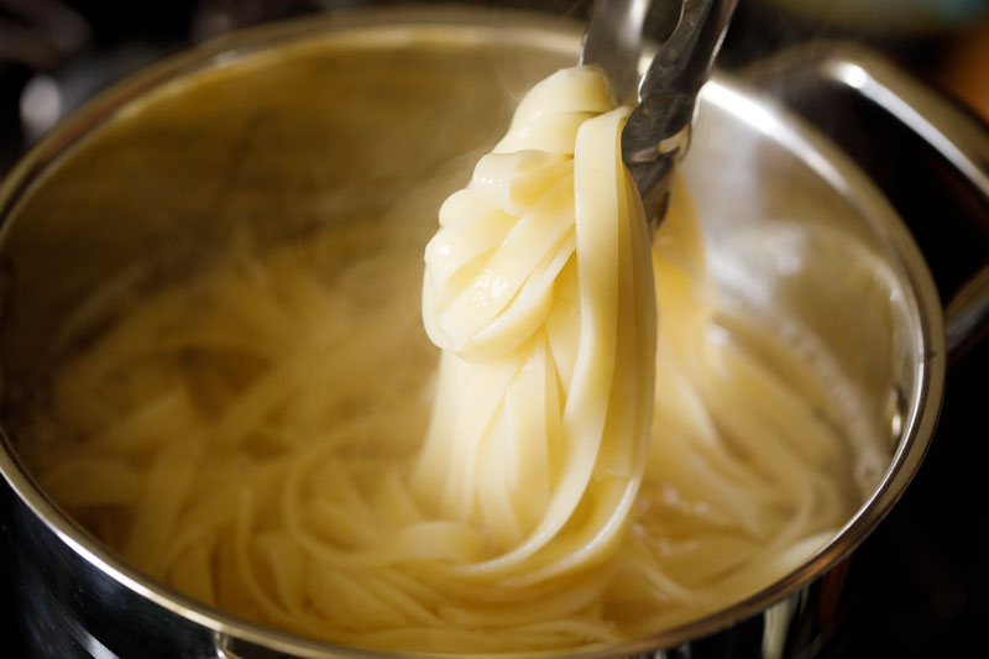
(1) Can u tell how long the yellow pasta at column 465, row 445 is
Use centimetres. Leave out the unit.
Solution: 18.5
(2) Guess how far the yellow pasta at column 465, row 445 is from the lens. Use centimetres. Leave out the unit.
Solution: 37.6
